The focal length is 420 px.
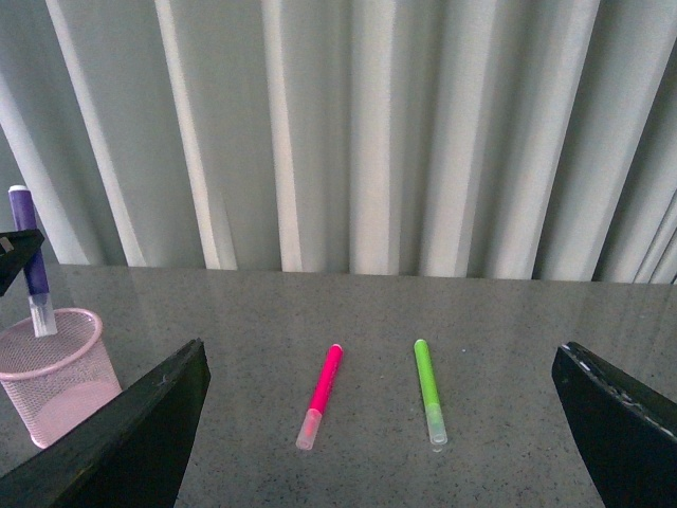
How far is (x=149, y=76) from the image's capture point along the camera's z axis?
56.2cm

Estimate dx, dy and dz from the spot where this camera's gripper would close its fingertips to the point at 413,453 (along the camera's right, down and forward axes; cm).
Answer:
(5.9, 15.3, 27.8)

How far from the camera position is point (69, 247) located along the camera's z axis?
67.7 cm

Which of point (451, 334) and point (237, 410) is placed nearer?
point (237, 410)

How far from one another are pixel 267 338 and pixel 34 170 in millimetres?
419

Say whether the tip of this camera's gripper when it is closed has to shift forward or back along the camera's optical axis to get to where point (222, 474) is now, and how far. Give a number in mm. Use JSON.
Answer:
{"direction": "forward", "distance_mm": 264}

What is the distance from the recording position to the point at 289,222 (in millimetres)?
623

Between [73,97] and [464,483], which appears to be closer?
[464,483]

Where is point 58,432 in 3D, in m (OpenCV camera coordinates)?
(-0.244, 0.151, 0.363)

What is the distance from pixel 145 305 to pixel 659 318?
702 millimetres

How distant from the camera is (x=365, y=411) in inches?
16.61

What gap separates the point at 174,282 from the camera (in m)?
0.642

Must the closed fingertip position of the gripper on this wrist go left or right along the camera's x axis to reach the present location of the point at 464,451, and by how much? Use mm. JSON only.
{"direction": "right", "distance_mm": 106}

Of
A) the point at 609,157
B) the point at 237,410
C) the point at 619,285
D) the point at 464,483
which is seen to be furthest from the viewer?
the point at 619,285

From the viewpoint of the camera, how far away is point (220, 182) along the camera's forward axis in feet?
1.997

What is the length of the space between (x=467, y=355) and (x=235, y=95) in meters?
0.448

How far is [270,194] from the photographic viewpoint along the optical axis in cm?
64.2

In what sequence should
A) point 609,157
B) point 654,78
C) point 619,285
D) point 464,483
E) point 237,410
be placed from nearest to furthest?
1. point 464,483
2. point 237,410
3. point 654,78
4. point 609,157
5. point 619,285

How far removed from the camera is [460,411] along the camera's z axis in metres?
0.419

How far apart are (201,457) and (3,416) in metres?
0.218

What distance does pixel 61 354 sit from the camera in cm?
39.3

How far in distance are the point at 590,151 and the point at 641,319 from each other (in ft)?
0.764

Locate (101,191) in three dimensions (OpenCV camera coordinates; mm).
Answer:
(-375, -107, 659)

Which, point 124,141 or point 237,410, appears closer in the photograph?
point 237,410

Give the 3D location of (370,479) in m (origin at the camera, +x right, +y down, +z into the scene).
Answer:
(0.027, 0.189, 0.357)

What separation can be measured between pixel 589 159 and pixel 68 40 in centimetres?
66.6

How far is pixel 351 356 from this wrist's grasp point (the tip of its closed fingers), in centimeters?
40.3
